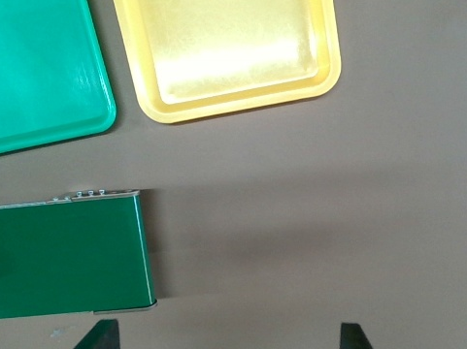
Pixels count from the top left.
Q1. What planar move lines the claw up with the yellow tray @ column 226, row 36, no forward motion?
A1. 1.0 inches left and 9.0 inches up

Q2. How deep is the yellow tray @ column 226, row 36 relative to the fingertips, in the gripper's pointing direction?
A2. ~13.9 inches

